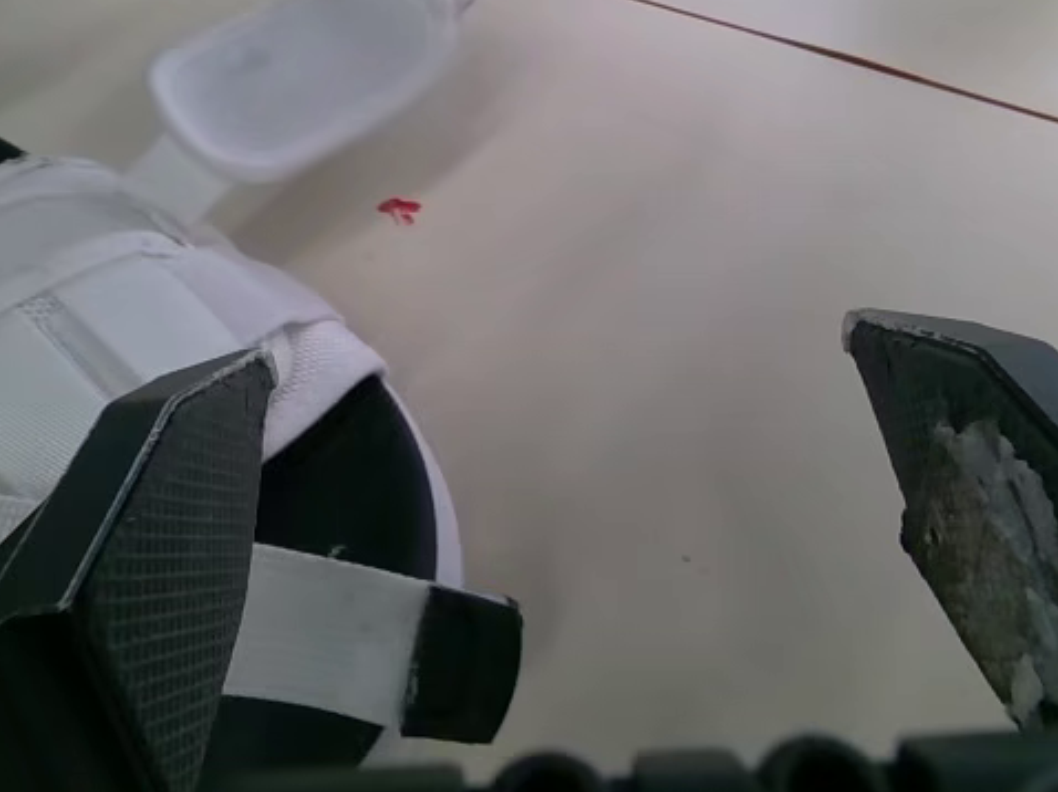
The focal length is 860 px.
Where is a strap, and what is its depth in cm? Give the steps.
Pixel: (415, 655)
Endpoints: (360, 718), (394, 573)
Apparent size = √((394 - 360)² + (718 - 573)²) = 149 px
True size ≈ 2.2 cm
Distance = focal length · true size / apparent size = 860 · 2.2 / 149 = 12.7 cm
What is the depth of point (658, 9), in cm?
30.0
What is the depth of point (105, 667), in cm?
6.1
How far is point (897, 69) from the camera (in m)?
0.267
